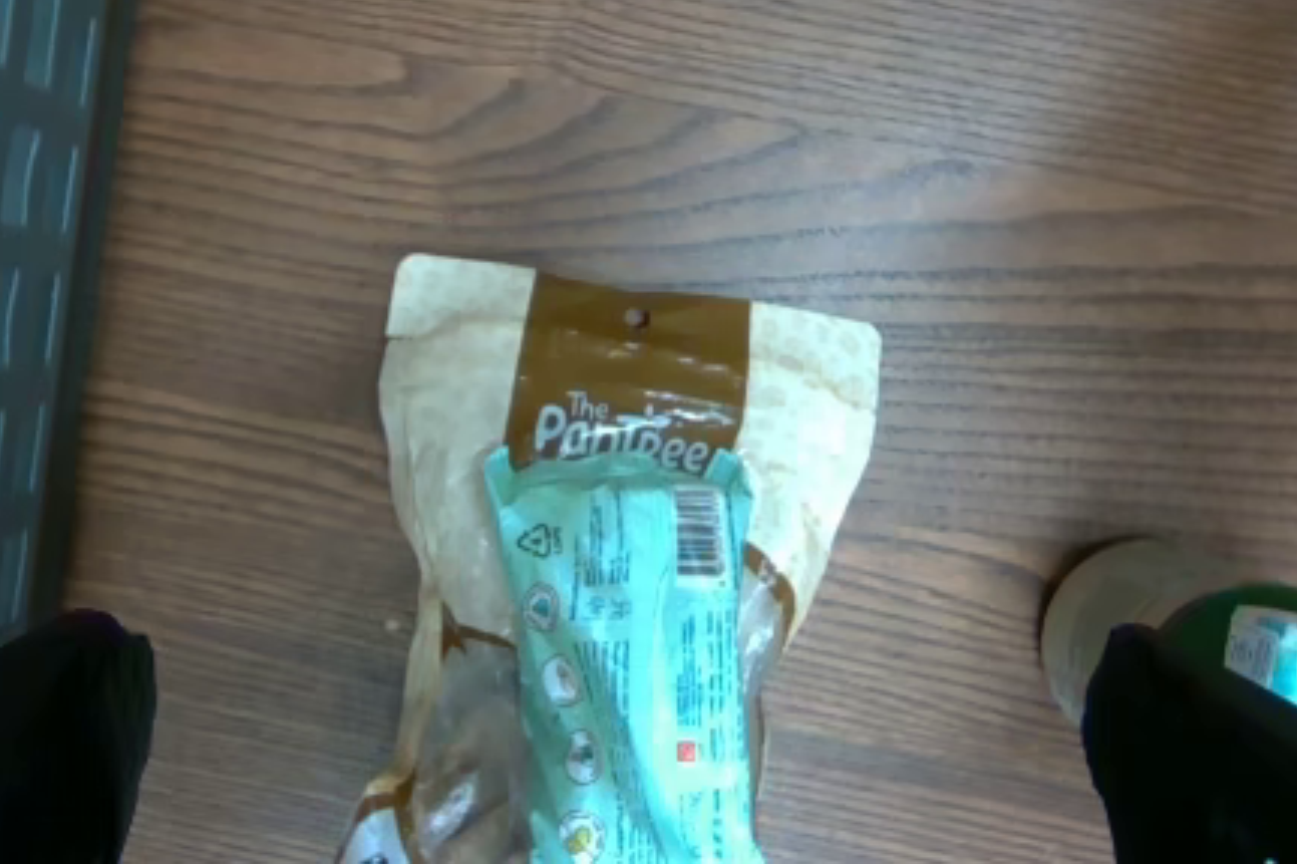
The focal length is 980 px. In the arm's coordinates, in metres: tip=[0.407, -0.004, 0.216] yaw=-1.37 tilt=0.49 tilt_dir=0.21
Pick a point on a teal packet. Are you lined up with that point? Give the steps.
Teal packet: pixel (621, 531)
Going straight down, the gripper lands at: (607, 468)
Offset right in the image ≈ 0.004 m
Offset up in the image ≈ -0.016 m
Image right, in the arm's axes = (cos(yaw), sin(yaw)) = (cos(-1.37), sin(-1.37)) = (0.199, -0.980)
Image up, in the arm's axes = (-sin(yaw), cos(yaw)) = (0.980, 0.199)
Move = offset right × image right + offset up × image up = 0.004 × (0.199, -0.980) + (-0.016) × (0.980, 0.199) = (-0.015, -0.007) m
New position = tip + move = (0.407, -0.004) + (-0.015, -0.007) = (0.392, -0.011) m
Length of the move = √((-0.015)² + (-0.007)²) = 0.017 m
Lined up (within 0.02 m)? 0.017 < 0.02, so yes
